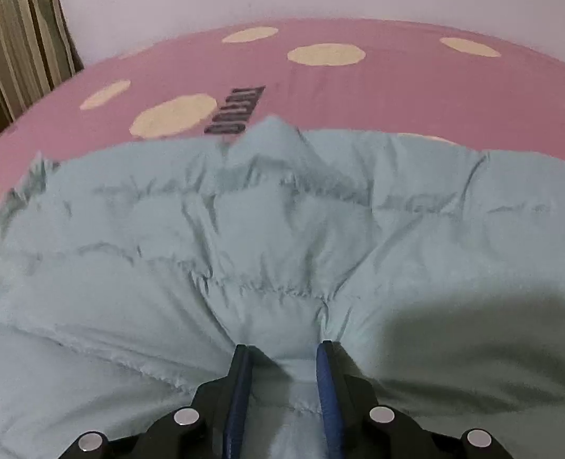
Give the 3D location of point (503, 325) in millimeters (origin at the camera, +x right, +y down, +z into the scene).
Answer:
(82, 32, 96)

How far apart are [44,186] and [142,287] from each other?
174 millimetres

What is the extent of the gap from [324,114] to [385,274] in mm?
189

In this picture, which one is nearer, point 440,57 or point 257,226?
point 257,226

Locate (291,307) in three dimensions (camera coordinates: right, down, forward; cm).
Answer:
(0.3, 2.9, 12.0)

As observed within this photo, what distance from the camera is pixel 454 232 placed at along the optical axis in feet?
0.424

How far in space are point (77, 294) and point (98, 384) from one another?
0.052 meters

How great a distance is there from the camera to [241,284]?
0.425 feet

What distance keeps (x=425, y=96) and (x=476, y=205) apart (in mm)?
189

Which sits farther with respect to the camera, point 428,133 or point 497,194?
point 428,133

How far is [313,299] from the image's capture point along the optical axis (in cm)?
12.2

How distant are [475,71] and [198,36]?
561mm

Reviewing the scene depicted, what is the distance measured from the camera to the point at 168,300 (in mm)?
128

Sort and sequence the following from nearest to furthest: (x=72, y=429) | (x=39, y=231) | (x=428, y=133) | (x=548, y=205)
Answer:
1. (x=72, y=429)
2. (x=548, y=205)
3. (x=39, y=231)
4. (x=428, y=133)

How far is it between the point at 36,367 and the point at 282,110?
0.880ft

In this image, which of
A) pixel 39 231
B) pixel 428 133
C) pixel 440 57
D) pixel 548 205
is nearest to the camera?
pixel 548 205

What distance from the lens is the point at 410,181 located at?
0.490ft

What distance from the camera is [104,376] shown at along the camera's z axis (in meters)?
0.107

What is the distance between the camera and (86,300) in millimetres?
134

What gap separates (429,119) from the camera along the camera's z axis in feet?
0.806

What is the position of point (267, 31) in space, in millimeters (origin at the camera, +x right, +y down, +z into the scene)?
(-27, -368, 519)

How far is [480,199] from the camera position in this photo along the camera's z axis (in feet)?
0.461
